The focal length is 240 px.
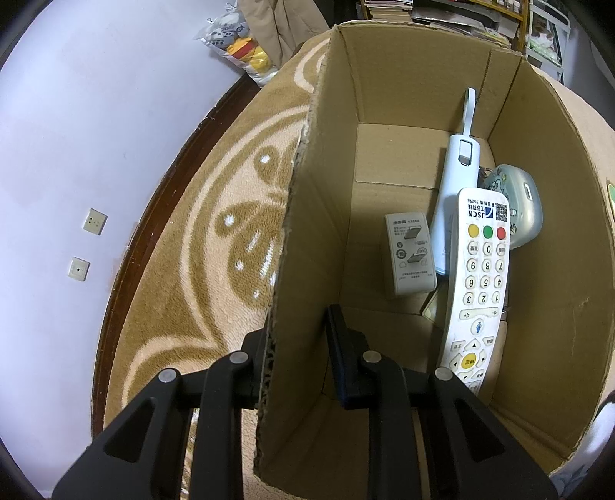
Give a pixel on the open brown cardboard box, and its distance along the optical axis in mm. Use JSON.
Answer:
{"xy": [423, 89], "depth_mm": 138}

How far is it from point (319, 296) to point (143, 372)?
259 millimetres

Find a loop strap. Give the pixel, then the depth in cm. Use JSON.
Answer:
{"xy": [469, 110], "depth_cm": 12.2}

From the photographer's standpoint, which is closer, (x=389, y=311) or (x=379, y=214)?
(x=389, y=311)

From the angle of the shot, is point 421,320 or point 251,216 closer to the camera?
point 421,320

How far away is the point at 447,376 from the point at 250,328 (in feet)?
0.532

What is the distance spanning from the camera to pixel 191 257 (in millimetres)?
233

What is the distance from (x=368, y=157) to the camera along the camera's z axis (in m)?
0.188

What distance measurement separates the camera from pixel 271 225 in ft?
0.695

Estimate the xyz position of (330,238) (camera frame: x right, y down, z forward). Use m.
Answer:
(0.014, -0.007, 0.121)

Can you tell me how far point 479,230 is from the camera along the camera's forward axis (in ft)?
0.345

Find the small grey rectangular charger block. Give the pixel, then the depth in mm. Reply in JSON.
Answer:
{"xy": [409, 253], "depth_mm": 113}

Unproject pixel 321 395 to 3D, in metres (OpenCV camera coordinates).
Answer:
(0.012, 0.098, 0.140)

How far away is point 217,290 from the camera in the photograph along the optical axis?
0.693ft

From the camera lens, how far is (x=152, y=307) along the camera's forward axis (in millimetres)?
233

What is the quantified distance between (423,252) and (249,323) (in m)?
0.148

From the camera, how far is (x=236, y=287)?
0.675 feet

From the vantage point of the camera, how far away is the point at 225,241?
224 millimetres

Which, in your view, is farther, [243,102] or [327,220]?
[243,102]

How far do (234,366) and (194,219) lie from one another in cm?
21.8
